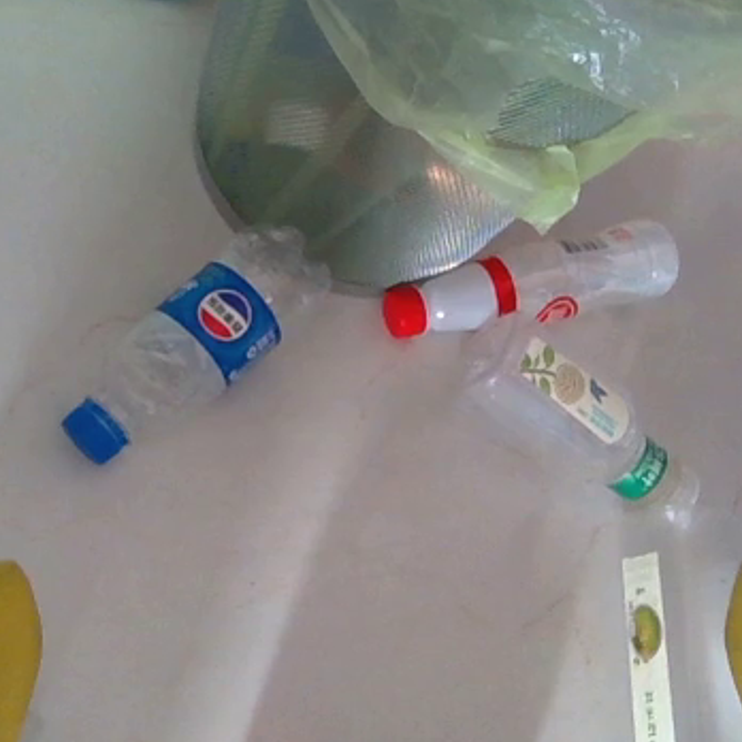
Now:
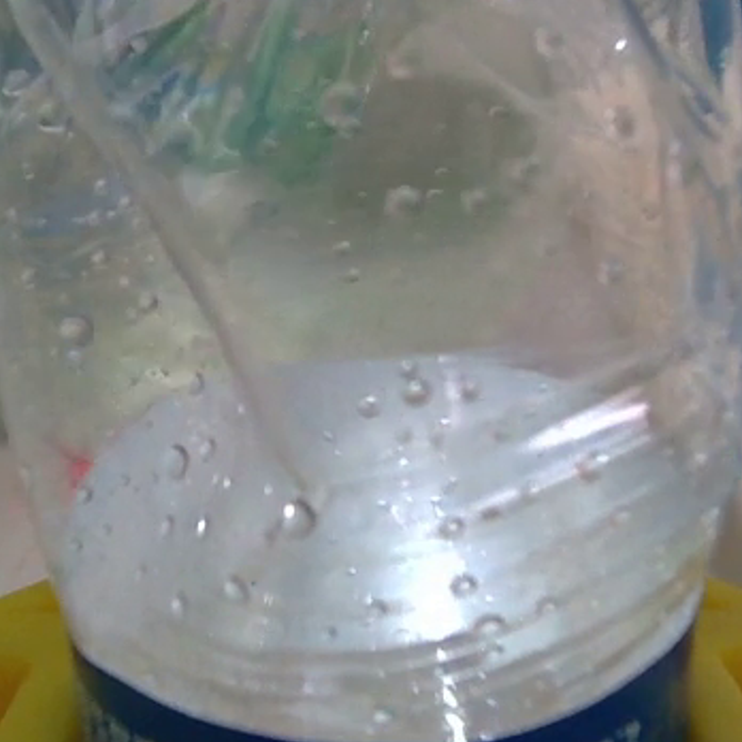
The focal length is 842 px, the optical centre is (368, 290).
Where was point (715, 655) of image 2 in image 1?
on the gripper
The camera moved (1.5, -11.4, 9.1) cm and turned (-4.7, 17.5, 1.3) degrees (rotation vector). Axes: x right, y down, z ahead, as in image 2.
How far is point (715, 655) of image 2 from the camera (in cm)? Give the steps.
In image 1: it moves with the camera, so can't triangulate
Estimated depth ≈ 7.2 cm
